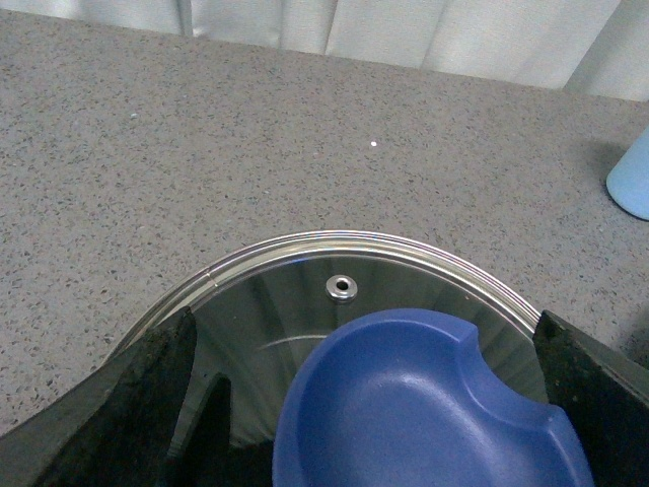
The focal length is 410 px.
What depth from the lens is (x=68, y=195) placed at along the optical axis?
0.25 m

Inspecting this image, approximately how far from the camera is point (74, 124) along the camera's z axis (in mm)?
281

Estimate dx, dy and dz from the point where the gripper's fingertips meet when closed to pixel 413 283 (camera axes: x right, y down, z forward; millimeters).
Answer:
(22, -6, 47)

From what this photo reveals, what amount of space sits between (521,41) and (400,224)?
0.825 feet

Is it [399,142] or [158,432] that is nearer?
[158,432]

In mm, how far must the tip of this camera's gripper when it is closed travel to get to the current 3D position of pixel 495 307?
63

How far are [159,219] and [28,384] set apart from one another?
108 millimetres

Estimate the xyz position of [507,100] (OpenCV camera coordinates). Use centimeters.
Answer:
(18.2, -14.8, 39.9)

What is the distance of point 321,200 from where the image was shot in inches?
10.98

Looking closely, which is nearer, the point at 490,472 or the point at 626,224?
the point at 490,472

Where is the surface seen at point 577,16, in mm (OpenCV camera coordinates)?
(235, -216, 372)

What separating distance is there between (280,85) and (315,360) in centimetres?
31.8

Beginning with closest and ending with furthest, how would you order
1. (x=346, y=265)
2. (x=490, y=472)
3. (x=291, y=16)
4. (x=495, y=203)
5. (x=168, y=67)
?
(x=490, y=472), (x=346, y=265), (x=495, y=203), (x=168, y=67), (x=291, y=16)

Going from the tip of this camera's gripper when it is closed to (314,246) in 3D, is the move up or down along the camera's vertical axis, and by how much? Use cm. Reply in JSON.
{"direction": "up", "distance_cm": 2.0}

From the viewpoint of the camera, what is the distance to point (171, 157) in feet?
0.91

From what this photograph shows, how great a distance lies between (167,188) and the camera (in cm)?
26.2

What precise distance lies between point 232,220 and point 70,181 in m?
0.10

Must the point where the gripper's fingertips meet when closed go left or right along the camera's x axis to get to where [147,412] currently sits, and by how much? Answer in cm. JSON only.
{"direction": "left", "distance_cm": 4.5}

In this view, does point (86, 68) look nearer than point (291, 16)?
Yes

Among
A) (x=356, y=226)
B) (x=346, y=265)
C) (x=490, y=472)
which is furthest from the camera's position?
(x=356, y=226)

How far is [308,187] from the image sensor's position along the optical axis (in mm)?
285

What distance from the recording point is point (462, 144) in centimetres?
34.6

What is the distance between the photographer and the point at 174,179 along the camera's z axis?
0.27 meters

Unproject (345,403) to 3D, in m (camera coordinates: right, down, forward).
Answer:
(0.004, 0.030, 0.078)

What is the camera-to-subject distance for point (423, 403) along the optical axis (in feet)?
0.27

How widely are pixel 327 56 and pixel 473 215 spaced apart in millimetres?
212

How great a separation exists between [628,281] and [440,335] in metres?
0.28
